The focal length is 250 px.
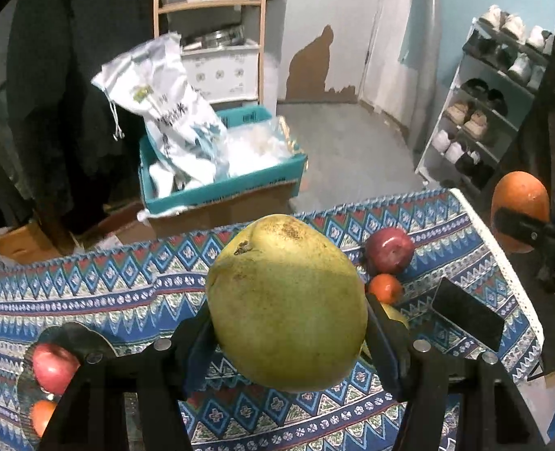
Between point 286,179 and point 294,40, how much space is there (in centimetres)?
122.3

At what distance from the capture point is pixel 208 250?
1.085ft

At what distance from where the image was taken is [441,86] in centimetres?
100.0

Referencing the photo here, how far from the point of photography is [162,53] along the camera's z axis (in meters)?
0.404

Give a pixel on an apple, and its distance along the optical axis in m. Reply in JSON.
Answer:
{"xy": [388, 251], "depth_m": 0.310}

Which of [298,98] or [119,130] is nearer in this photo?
[119,130]

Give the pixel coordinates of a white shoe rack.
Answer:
[491, 106]

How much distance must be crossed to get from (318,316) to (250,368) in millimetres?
30

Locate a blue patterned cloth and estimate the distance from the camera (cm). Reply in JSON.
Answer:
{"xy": [109, 292], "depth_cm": 29.2}

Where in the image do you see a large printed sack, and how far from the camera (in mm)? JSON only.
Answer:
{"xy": [166, 106], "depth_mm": 445}

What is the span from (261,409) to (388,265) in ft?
0.789

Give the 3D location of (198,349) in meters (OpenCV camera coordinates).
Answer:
(-0.027, 0.040, 0.072)

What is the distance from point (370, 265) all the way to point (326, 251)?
298 millimetres

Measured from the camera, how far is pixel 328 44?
4.188 ft

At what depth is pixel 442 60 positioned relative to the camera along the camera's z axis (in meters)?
0.920

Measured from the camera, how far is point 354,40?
1.277 metres

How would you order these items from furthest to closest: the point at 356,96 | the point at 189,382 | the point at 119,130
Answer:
the point at 356,96 → the point at 119,130 → the point at 189,382

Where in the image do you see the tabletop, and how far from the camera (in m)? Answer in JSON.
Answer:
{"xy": [88, 292], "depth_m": 0.285}

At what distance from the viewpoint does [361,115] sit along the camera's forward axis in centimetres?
154.0

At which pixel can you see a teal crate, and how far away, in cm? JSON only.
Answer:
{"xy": [227, 188], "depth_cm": 48.2}

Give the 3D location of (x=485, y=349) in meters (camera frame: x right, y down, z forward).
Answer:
(0.321, 0.193, 0.250)

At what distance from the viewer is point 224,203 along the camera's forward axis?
506 mm

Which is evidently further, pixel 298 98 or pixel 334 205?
pixel 298 98
